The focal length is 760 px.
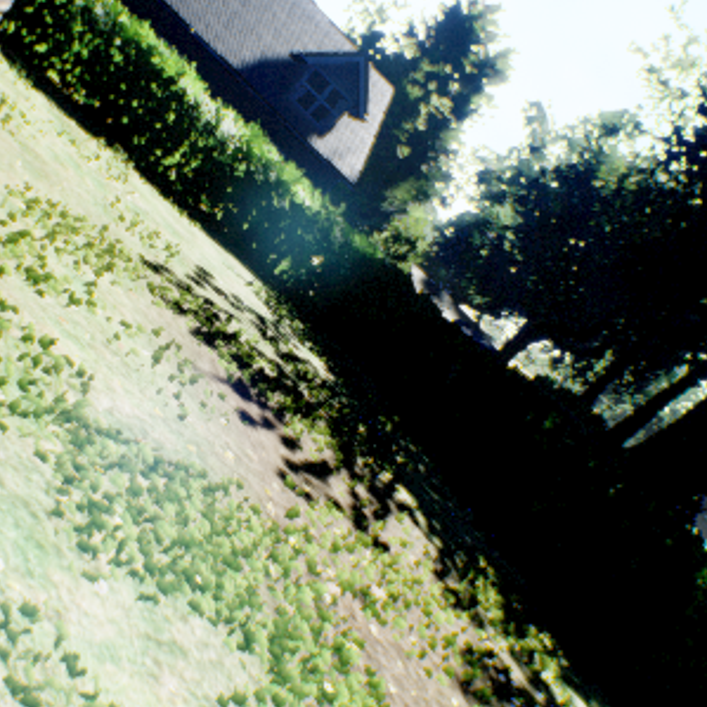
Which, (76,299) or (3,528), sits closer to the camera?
(3,528)

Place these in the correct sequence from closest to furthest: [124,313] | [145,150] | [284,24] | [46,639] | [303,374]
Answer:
[46,639] → [124,313] → [303,374] → [145,150] → [284,24]

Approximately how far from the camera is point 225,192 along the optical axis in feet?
57.5

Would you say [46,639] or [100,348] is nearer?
[46,639]

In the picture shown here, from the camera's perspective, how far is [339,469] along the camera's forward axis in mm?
9199

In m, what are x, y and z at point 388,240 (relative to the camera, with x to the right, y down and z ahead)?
(1.46, -5.79, 38.43)

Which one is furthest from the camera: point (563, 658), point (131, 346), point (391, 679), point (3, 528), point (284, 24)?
point (284, 24)

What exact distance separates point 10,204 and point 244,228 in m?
12.3

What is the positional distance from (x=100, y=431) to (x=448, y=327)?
1610 cm

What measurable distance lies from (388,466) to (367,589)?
4824 millimetres

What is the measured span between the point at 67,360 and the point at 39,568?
2107mm

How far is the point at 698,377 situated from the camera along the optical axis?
33933 mm

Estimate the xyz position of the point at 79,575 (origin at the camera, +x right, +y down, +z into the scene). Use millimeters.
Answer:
(-1415, 1125, 3732)

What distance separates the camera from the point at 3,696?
9.02 ft

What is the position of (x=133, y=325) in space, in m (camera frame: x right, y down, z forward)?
(-2.28, -0.30, 7.46)

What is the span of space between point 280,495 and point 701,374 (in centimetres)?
3088

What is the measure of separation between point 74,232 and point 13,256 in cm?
246

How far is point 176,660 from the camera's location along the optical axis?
384 cm

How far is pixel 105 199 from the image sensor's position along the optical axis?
11259 mm

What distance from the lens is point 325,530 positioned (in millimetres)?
6984

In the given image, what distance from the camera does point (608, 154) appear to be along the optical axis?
70363mm

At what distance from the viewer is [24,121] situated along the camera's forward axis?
435 inches

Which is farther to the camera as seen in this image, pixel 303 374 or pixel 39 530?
pixel 303 374
